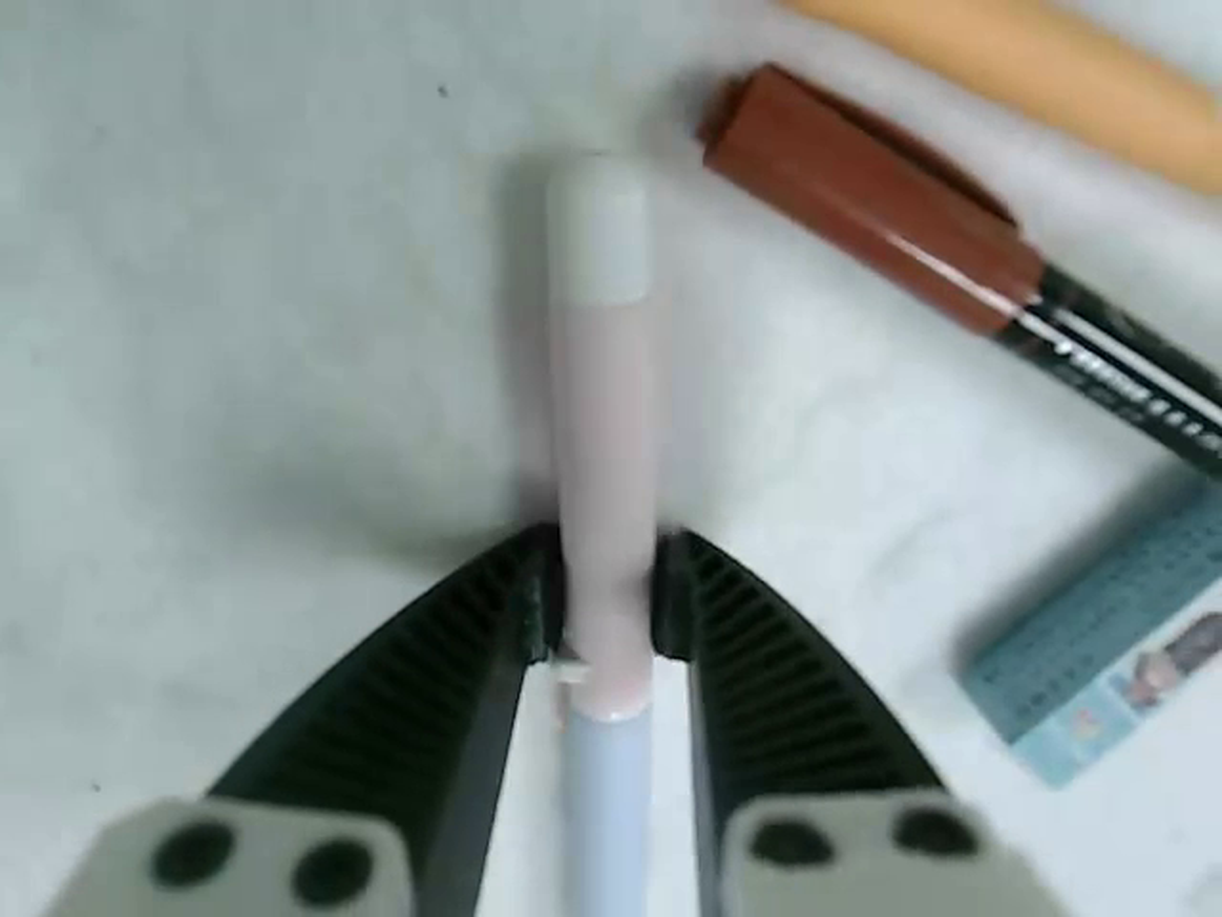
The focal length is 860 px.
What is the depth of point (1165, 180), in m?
0.127
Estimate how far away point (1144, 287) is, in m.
0.133
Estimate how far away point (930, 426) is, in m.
0.136
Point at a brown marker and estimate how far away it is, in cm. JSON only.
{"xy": [867, 186], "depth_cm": 11.1}
